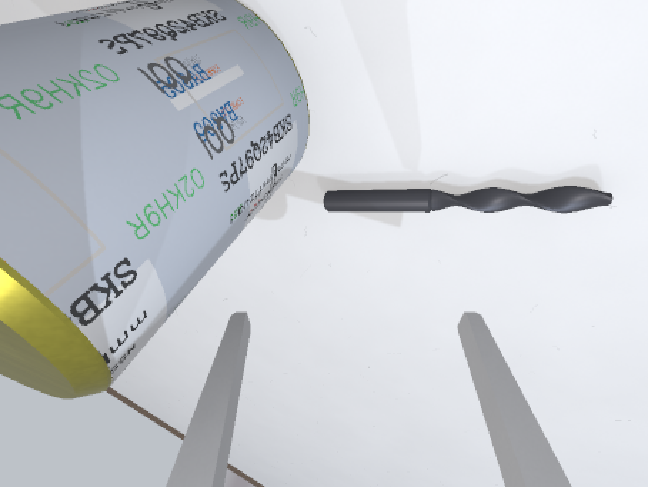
Could you estimate how far the can @ [113, 174] is from the camera in inches? Tell me briefly.
Depth: 2.5 in.
Need to know the nearer one: the spot at [605, 292] or the spot at [40, 62]. Tell me briefly.
The spot at [40, 62] is closest.
Along the viewing direction, how far away is the spot at [307, 243] in inches? Tell me briefly.
Close to 7.0 in.
Judging from the image, how far is the spot at [605, 292] from the spot at [307, 243] in inches? Tell me briefly.
Roughly 5.2 in in a straight line.
Please report the distance between the lens and the spot at [350, 169]. In inches, please. Tell me briefly.
5.6 in, roughly.
